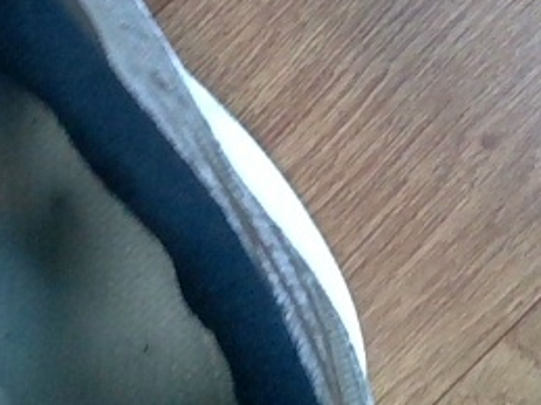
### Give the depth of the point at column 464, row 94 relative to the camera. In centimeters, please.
18.2 cm

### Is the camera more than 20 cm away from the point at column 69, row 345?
No

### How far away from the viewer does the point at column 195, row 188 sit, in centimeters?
7.9 cm

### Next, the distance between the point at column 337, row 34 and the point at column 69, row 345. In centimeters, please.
8.7 cm

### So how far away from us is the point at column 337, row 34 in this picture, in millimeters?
177 mm

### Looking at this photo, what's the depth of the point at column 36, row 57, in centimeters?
7.2 cm

